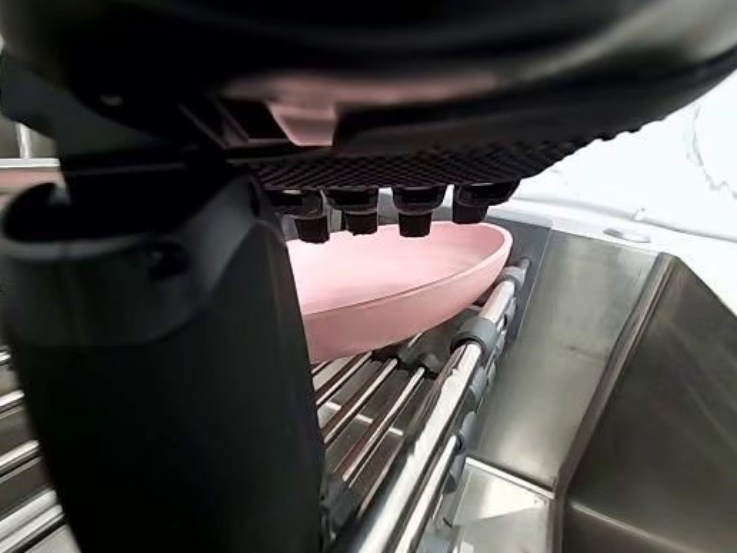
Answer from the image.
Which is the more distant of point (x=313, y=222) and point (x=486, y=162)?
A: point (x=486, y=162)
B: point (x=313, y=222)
B
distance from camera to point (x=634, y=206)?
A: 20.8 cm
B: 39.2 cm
B
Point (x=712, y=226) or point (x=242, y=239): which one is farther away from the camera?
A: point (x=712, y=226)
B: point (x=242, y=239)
A
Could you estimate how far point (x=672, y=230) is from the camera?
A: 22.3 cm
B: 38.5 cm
B
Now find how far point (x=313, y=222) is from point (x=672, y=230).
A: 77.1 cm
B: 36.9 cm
B
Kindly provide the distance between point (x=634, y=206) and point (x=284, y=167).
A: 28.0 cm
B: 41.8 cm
B
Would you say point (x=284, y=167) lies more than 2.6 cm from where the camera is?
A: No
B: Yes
B
